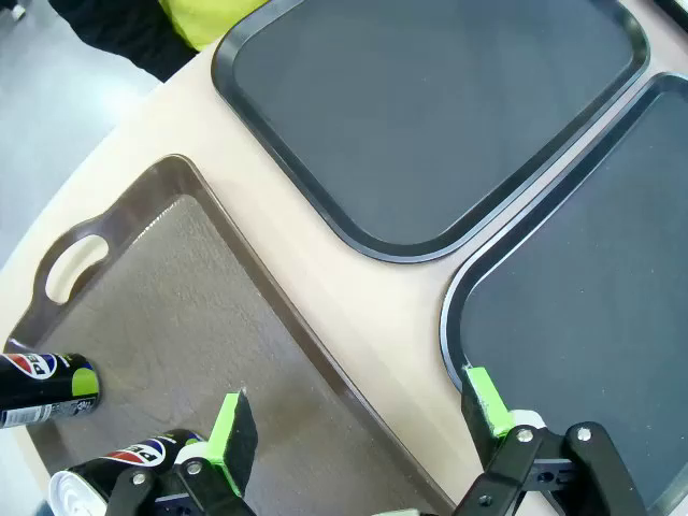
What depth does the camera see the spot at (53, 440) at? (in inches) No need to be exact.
10 in or so.
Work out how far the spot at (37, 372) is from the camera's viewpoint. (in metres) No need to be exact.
Its depth is about 0.20 m.
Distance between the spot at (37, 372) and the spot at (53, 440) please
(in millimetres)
118 mm
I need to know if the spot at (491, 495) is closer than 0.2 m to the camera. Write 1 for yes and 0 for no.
1
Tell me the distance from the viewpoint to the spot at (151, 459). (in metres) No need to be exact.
About 0.19 m.
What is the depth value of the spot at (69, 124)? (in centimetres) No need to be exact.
I'd say 121 cm.
